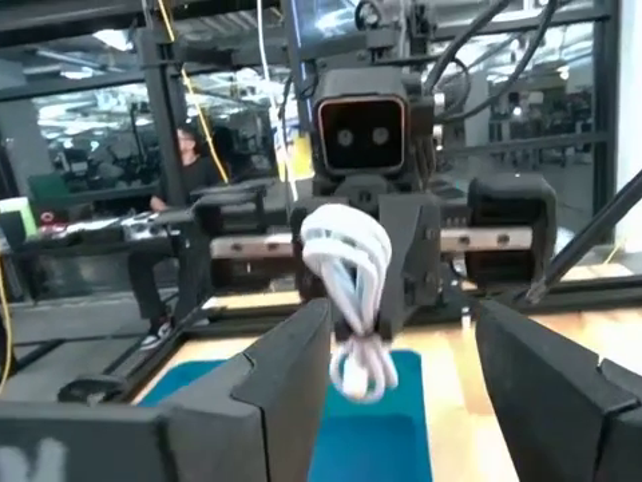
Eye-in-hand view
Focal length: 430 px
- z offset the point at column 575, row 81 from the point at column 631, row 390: 2.97 m
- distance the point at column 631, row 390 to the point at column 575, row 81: 3.68 m
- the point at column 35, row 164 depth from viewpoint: 3.53 m
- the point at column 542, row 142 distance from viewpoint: 3.15 m
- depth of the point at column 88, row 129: 3.46 m
